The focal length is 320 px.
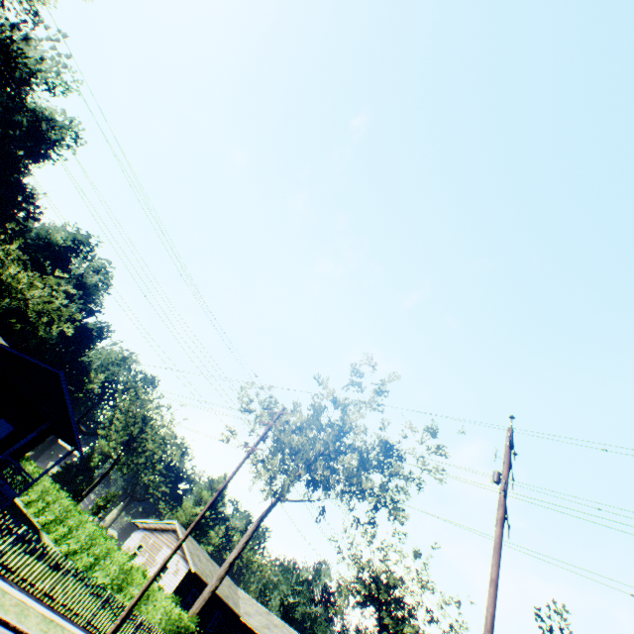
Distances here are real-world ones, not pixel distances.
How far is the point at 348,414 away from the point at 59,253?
7335 centimetres

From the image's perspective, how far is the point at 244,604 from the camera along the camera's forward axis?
1457 inches

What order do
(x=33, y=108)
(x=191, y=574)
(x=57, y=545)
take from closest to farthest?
1. (x=57, y=545)
2. (x=191, y=574)
3. (x=33, y=108)

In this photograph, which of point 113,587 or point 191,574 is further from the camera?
point 191,574

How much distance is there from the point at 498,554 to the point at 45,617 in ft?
47.6

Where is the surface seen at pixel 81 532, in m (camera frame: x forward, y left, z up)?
(23.58, 17.50, -16.03)

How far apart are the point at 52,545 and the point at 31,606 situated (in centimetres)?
1721

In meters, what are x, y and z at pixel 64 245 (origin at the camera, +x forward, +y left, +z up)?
(72.19, 57.41, 16.35)

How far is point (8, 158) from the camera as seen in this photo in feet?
128

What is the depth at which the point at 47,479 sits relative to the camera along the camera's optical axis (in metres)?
31.3

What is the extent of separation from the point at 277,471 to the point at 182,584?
2024cm

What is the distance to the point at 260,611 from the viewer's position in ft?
121

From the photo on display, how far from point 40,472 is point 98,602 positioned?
84.8ft

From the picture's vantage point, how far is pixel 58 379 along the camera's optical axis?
20.8 metres

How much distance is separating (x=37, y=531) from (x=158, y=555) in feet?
46.1

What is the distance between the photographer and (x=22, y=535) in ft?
37.4

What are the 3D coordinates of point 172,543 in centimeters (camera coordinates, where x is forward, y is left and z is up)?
(3325, 1512, -2374)

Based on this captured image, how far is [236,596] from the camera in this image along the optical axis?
1464 inches

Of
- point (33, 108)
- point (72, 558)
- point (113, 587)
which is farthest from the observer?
point (33, 108)

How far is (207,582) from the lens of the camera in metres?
30.5

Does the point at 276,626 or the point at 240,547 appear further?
the point at 276,626

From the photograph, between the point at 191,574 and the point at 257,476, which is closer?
the point at 257,476

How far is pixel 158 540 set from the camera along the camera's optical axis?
34094 millimetres
